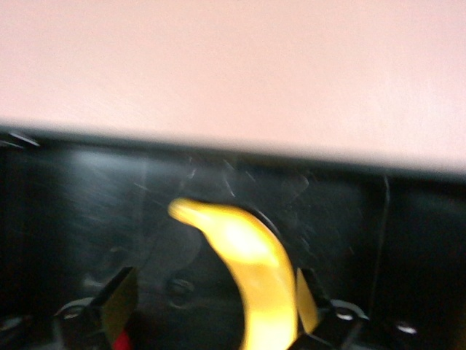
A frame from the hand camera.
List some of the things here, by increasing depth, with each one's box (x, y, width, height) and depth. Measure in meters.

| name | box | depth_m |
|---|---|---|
| yellow banana | [169, 198, 129, 152] | 0.186 |
| black plastic bin | [0, 131, 466, 219] | 0.234 |

